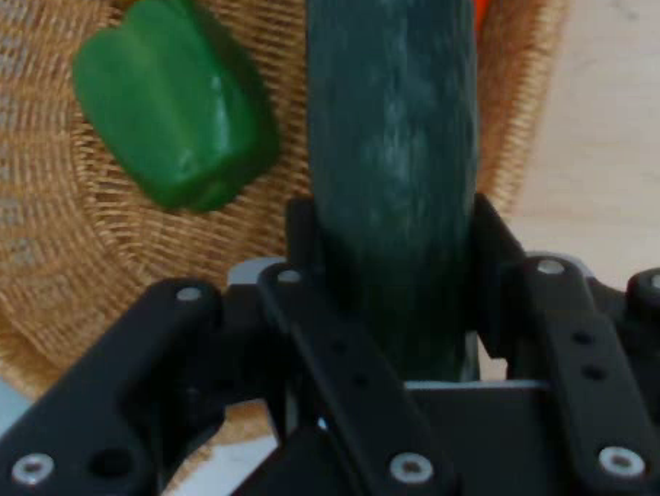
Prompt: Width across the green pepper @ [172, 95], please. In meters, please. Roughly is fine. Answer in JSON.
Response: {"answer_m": 0.07}

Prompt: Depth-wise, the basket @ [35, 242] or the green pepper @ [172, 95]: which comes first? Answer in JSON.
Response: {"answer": "green pepper"}

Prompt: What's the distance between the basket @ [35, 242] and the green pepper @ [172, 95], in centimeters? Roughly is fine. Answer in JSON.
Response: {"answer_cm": 12}

